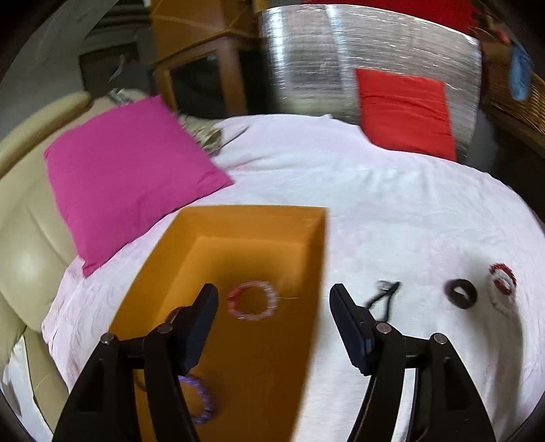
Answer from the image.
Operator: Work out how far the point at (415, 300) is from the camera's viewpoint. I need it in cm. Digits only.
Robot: 19.7
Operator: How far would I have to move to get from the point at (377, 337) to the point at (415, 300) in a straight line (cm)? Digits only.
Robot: 18.6
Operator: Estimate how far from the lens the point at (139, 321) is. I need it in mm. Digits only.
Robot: 197
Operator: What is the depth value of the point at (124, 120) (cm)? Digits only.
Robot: 34.5
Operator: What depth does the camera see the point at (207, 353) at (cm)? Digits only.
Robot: 18.5
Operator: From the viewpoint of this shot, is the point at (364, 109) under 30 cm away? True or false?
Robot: false
